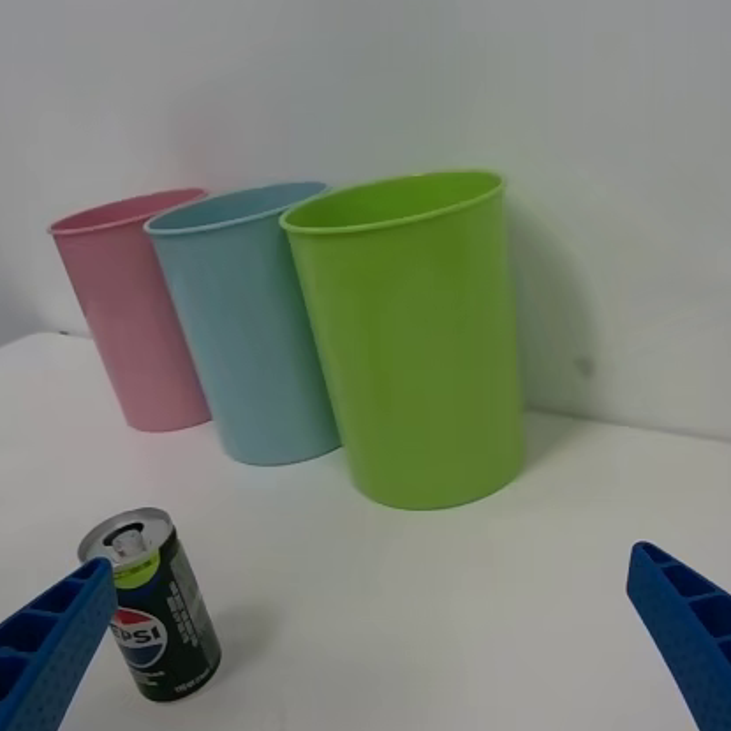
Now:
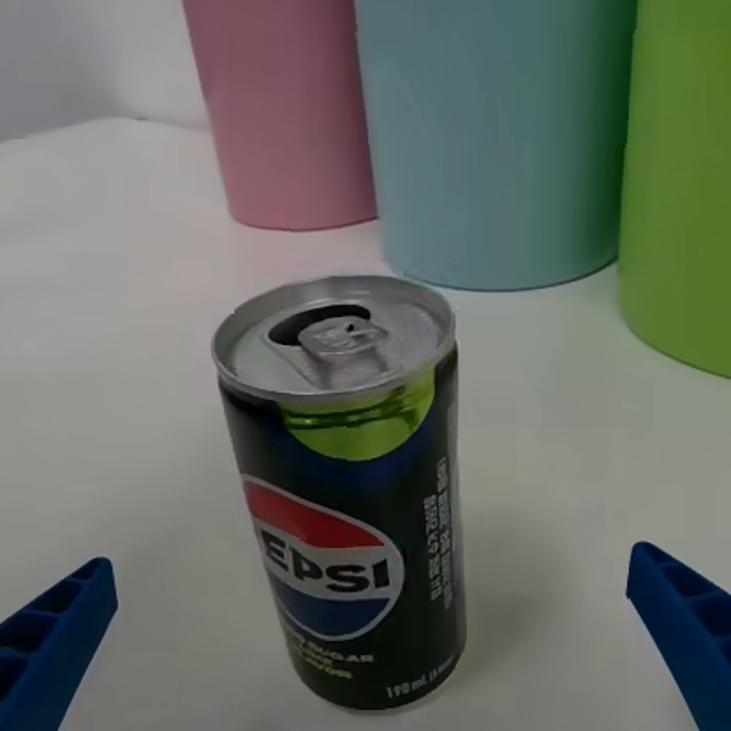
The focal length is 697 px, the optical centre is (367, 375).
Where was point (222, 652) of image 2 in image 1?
[105, 689]
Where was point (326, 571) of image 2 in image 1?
[133, 634]
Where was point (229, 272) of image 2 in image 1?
[122, 468]
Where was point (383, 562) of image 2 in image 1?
[155, 627]
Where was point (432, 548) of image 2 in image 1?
[177, 619]
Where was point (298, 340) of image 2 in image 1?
[112, 543]
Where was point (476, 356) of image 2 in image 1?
[261, 513]
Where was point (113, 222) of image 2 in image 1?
[43, 435]
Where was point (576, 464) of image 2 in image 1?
[296, 571]
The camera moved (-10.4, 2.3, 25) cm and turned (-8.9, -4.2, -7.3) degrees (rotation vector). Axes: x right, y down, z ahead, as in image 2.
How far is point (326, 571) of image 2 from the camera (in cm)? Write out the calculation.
Match in image 1: (133, 634)
Lens distortion: small
With the camera's turn undone = (133, 634) rotated by (8.9, 4.2, 7.3) degrees = (174, 486)
Disparity in x = 174 − 326 = -152 px
Pixels from centre = 174 − 367 = -193 px
Depth = (focal length × move right − pixels from centre × move ahead) / disparity = (697 × (-10.4) − (-193) × 25) / (-152) = (-7248.8 − (-4825)) / (-152) = -2423.8 / (-152) = 15.9 cm
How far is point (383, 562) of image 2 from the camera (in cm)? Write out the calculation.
Match in image 1: (155, 627)
Lens distortion: small
With the camera's turn undone = (155, 627) rotated by (8.9, 4.2, 7.3) degrees = (195, 483)
Disparity in x = 195 − 383 = -188 px
Pixels from centre = 195 − 367 = -172 px
Depth = (focal length × move right − pixels from centre × move ahead) / disparity = (697 × (-10.4) − (-172) × 25) / (-188) = (-7248.8 − (-4300)) / (-188) = -2948.8 / (-188) = 15.7 cm
